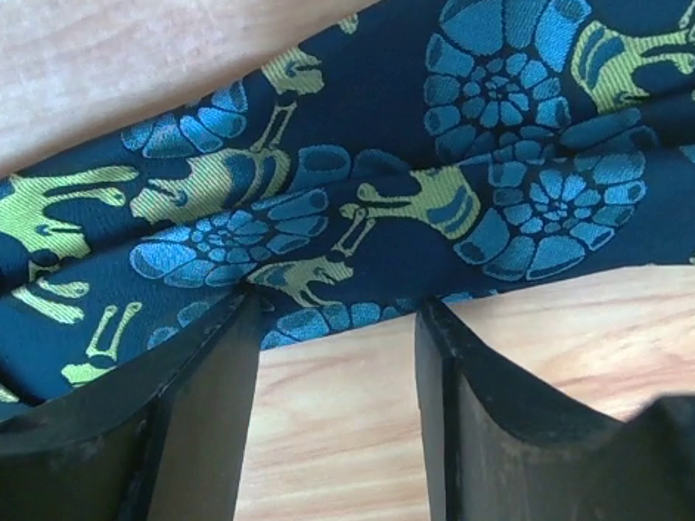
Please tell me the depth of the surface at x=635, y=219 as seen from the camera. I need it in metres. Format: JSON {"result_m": 0.124}
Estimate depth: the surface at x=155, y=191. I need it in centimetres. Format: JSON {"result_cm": 13.2}
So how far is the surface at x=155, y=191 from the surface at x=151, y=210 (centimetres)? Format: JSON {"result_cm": 0.5}
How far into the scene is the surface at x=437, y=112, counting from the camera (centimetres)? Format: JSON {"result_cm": 12.0}
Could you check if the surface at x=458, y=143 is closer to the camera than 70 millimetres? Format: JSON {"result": false}
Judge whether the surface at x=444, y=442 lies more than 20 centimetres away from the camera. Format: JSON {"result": false}
